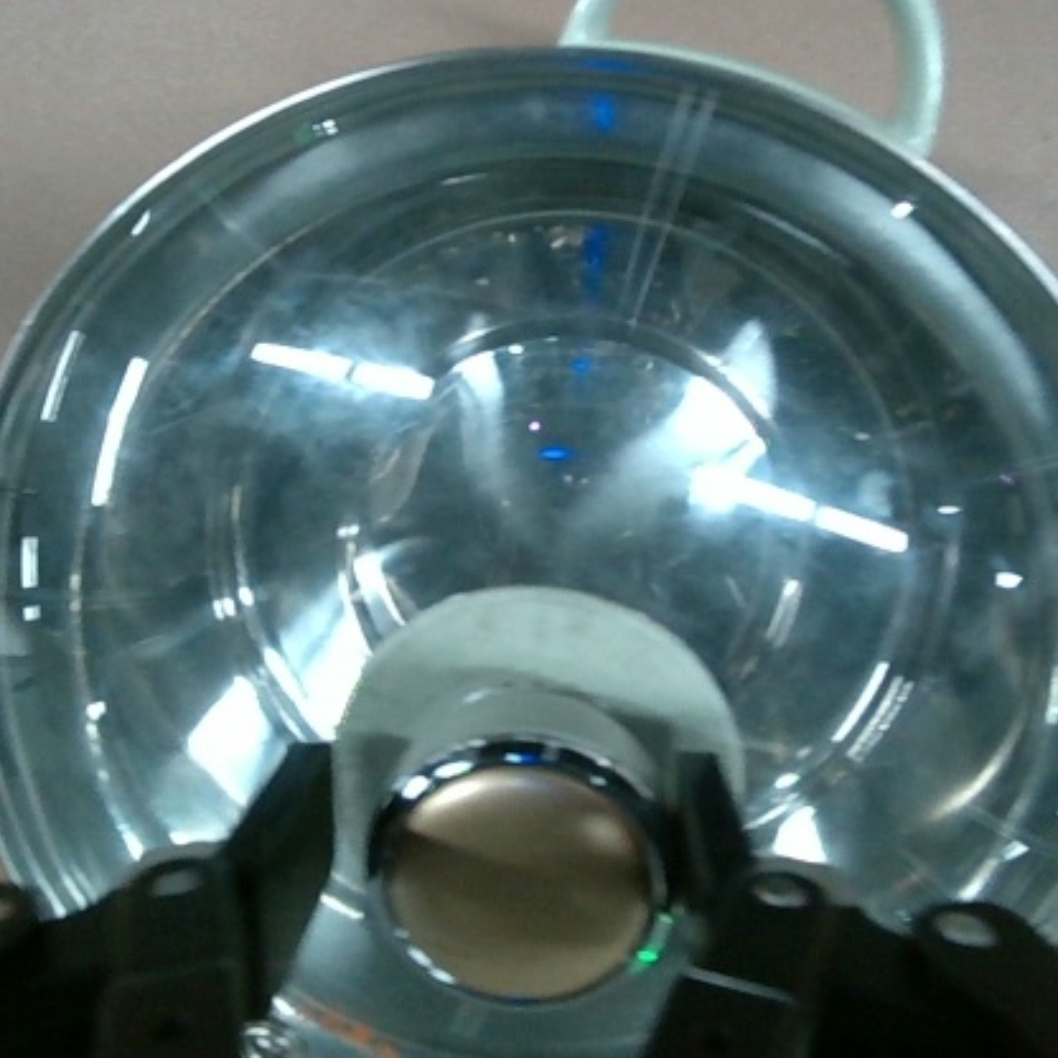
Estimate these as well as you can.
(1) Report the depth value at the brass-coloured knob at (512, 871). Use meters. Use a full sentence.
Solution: The camera sees the brass-coloured knob at (512, 871) at a depth of 0.135 meters.
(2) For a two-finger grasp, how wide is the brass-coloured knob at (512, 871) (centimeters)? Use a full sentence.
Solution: The span of the brass-coloured knob at (512, 871) from edge to edge is 3.7 centimeters.
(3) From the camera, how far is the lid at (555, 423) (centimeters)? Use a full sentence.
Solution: Along the camera's viewing axis, the lid at (555, 423) is 20.8 centimeters out.
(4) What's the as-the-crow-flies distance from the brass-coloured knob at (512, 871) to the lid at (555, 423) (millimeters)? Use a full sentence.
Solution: The vector from the brass-coloured knob at (512, 871) to the lid at (555, 423) has a length of 97 millimeters.
